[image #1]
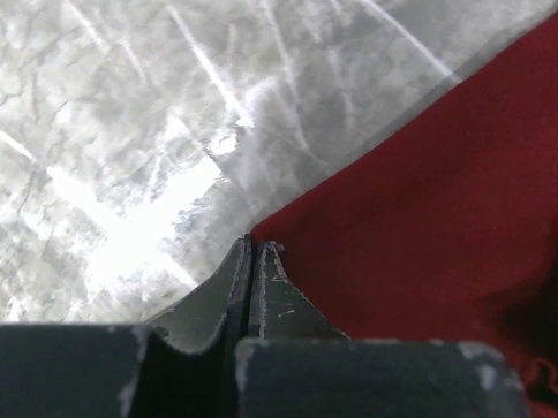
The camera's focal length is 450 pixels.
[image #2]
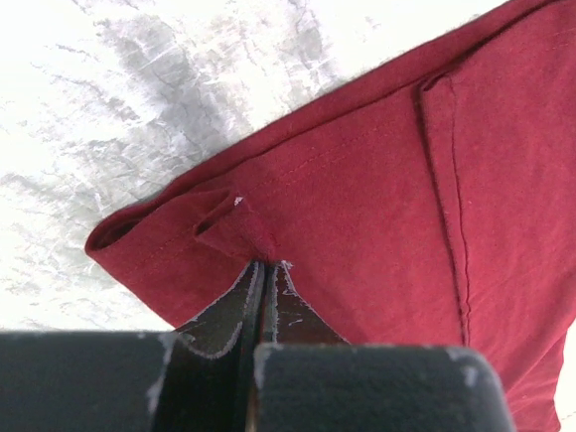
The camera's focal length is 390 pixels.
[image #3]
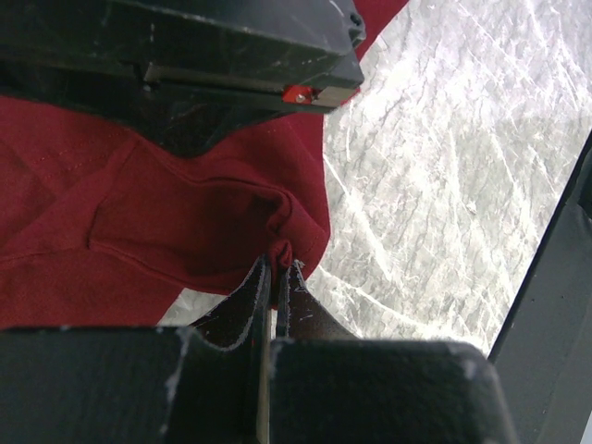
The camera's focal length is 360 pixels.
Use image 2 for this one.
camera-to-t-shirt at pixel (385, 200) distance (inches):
7.6
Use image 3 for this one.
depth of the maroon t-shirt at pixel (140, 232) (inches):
6.1
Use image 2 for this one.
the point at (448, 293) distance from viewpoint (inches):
10.5
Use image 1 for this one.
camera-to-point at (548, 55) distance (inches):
5.3
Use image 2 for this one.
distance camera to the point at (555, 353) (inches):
15.5
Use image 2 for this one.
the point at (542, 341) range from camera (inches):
13.9
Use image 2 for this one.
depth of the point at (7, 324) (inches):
6.4
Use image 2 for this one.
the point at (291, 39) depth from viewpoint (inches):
5.4
